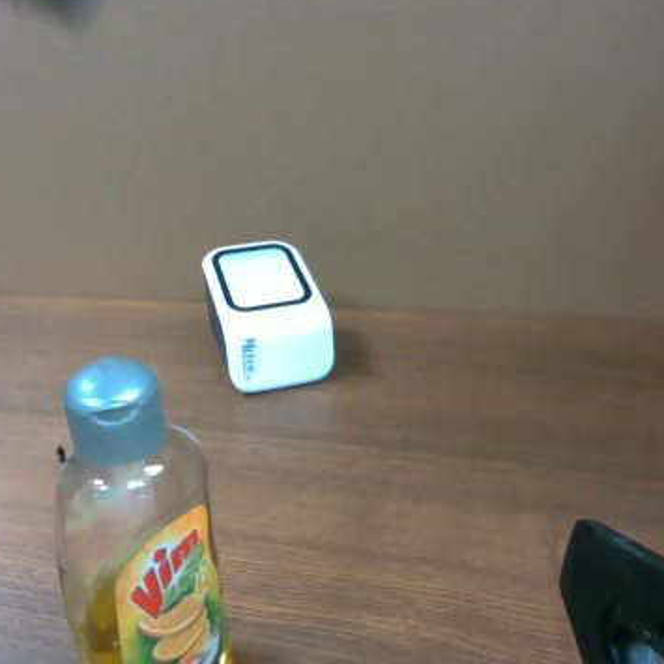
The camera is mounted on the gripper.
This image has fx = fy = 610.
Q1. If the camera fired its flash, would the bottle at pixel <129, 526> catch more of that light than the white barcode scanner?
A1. yes

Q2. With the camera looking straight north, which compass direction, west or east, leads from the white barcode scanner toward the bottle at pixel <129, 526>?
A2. west

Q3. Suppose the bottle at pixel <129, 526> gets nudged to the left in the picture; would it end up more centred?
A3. no

